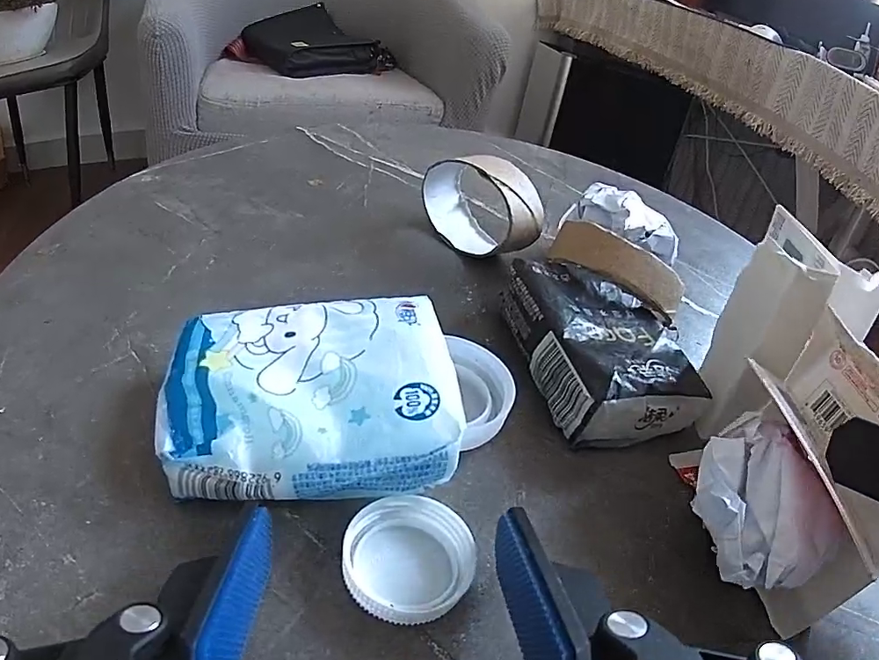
Q: Compared with the potted plant seen at column 21, row 25, which side edge of the frame is the grey armchair seen at column 327, row 99 farther from, left or right?
A: left
Q: After rotating this photo by 180 degrees, is the potted plant seen at column 21, row 25 to the right or left of the blue-and-white tissue pack seen at column 308, row 398?
A: right
Q: If the camera moved only as far as the white jar lid seen at column 410, row 559 is away, would it still fall short of the potted plant seen at column 21, row 25?
A: yes
Q: If you swept your gaze across the photo from one side edge to the other, which edge, right or left, should you start from to reach the black bag seen at column 606, row 367 as early as possible?
A: right
Q: Suppose the white jar lid seen at column 410, row 559 and the grey armchair seen at column 327, row 99 traded spots. Would the white jar lid seen at column 410, row 559 then be farther from the camera than the grey armchair seen at column 327, row 99?
A: yes
